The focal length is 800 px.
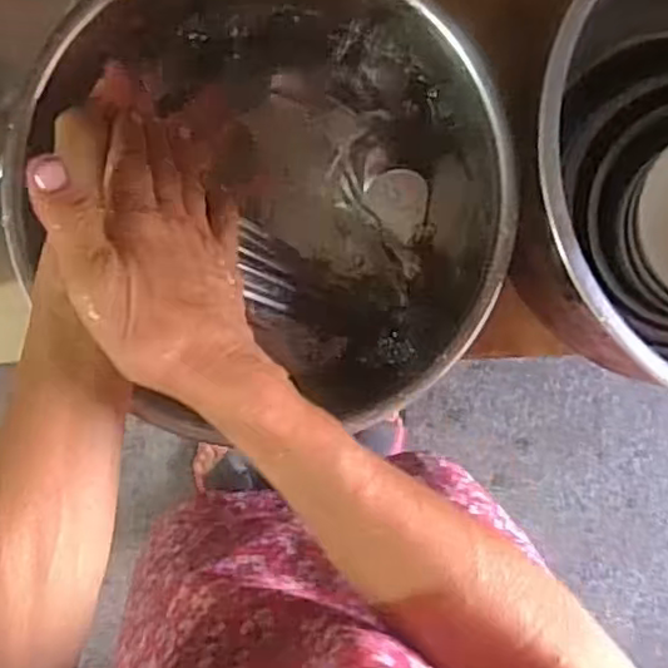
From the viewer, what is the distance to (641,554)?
1.38m

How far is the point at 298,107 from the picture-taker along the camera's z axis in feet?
1.56

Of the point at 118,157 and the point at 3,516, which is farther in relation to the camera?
the point at 118,157

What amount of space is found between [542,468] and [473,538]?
1.10 m

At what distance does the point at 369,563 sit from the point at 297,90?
280 mm

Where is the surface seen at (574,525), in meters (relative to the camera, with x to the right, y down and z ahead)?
(0.407, 0.326, 1.375)

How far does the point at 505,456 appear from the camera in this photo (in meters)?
1.36

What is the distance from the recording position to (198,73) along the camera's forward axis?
0.45 m

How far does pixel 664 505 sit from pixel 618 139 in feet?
3.48

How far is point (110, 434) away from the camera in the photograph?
0.36 metres

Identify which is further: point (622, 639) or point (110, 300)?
point (622, 639)

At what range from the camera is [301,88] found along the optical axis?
1.552ft

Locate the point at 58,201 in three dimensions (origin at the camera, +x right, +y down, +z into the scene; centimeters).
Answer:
(-11.5, -5.5, 32.6)

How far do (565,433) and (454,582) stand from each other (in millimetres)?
1110

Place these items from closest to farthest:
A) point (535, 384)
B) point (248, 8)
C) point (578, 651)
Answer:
point (578, 651), point (248, 8), point (535, 384)

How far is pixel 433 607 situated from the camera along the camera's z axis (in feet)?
1.07

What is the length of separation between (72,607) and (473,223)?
0.29m

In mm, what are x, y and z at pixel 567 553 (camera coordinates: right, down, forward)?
(394, 372, 1369)

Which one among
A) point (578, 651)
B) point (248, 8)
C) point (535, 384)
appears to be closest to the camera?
point (578, 651)

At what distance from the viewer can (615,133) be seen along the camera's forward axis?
1.626 ft

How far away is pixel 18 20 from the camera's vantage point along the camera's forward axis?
1.578 feet

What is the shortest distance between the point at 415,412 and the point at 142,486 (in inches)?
18.17
